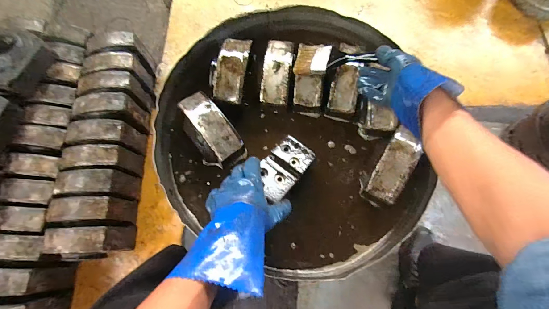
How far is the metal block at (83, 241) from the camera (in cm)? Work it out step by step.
Edges: (43, 245), (135, 241)
Actual size ≈ 26.1 cm
Size in the image = √((135 - 43)² + (245 - 241)²) = 92 px
Focal length ≈ 270 px
Distance = focal length · actual size / size in the image = 270 · 26.1 / 92 = 76.6 cm
